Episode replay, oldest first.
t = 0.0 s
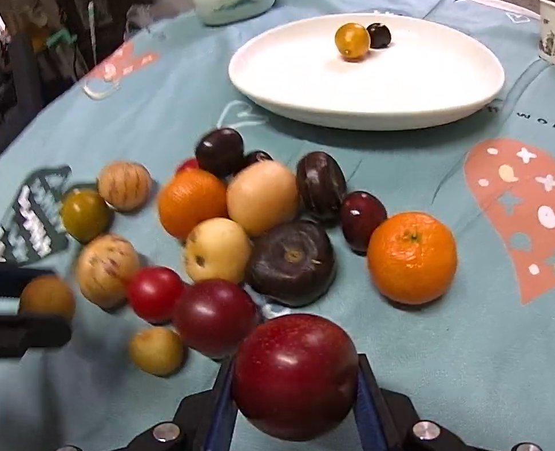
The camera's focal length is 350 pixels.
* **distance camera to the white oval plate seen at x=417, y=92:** 280 millimetres
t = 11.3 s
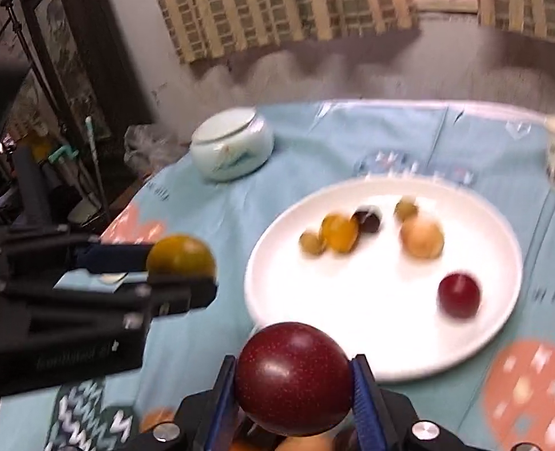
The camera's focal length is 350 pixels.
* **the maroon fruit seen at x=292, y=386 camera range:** 90 millimetres
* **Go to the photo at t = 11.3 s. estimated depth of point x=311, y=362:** 94 millimetres
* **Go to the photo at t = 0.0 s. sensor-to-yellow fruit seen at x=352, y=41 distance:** 321 millimetres
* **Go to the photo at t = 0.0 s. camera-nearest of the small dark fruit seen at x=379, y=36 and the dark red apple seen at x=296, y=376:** the dark red apple
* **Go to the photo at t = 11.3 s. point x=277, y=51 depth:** 1148 millimetres
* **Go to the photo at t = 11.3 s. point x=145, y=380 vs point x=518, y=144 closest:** point x=145, y=380
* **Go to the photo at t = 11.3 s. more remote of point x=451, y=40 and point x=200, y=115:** point x=200, y=115
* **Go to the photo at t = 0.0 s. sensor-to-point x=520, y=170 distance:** 208 millimetres
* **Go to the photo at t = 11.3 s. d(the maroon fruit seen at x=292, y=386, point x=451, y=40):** 1077 millimetres
